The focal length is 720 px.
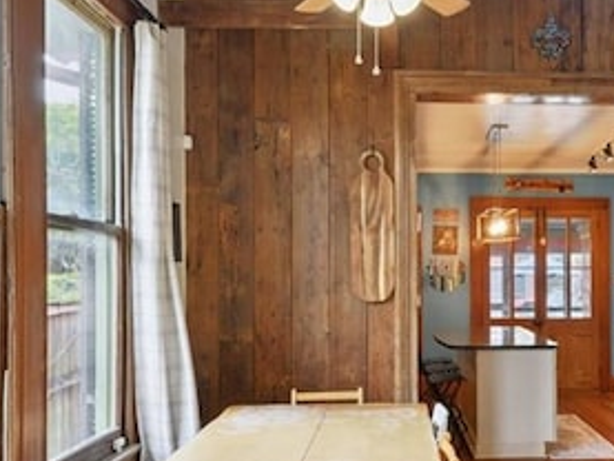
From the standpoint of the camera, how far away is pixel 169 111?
457 cm

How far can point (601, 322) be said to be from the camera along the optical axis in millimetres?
7790

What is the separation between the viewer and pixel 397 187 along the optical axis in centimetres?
445

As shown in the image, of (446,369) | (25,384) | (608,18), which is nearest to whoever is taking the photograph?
(25,384)

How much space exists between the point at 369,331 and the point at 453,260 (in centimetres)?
363

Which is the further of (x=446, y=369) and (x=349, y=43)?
(x=446, y=369)

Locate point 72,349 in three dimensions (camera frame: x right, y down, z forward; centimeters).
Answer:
(-107, 56, 361)

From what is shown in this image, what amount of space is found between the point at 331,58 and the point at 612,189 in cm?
472

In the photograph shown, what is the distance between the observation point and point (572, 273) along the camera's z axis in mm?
7937

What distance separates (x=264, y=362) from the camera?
15.1ft

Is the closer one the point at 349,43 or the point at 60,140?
the point at 60,140

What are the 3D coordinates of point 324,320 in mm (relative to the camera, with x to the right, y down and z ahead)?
(132, 567, 4538)

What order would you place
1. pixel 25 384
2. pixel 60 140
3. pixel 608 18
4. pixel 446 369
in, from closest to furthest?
pixel 25 384 < pixel 60 140 < pixel 608 18 < pixel 446 369

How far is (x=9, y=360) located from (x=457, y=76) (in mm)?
2897

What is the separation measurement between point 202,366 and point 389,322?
1.20 metres

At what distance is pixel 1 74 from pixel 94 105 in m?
1.13

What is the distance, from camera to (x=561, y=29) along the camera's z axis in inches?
169

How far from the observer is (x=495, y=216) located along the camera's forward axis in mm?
7036

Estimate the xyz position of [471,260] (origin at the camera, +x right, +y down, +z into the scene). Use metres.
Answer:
(1.90, 0.34, 8.03)

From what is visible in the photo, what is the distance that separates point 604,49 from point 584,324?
441cm

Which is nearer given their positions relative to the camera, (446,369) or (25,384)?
(25,384)

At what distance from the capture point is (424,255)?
316 inches

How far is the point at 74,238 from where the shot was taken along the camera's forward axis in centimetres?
362
